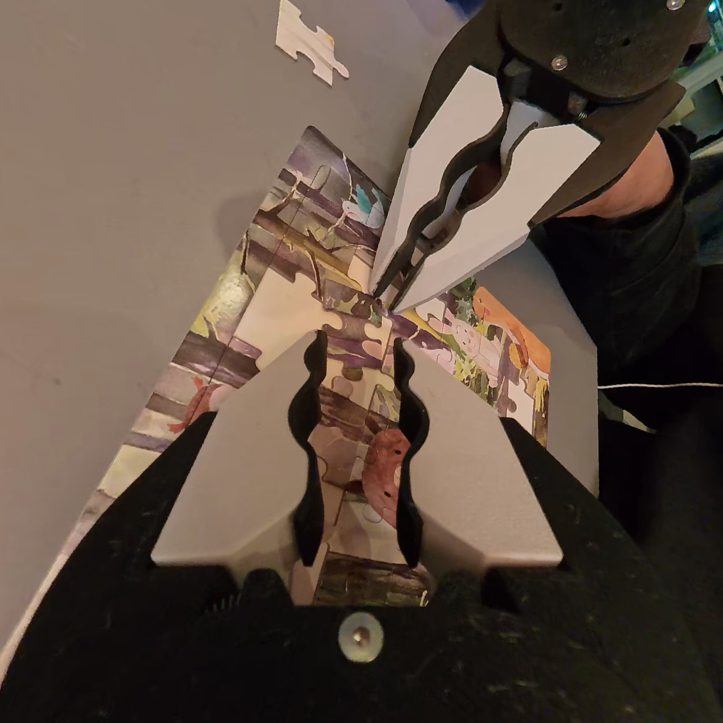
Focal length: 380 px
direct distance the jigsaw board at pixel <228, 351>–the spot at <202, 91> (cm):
11
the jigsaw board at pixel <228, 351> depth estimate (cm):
13
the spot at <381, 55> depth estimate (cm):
24
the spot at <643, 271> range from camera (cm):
27
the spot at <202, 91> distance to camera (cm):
16
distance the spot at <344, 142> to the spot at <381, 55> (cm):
9
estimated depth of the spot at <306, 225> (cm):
17
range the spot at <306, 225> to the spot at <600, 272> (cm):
23
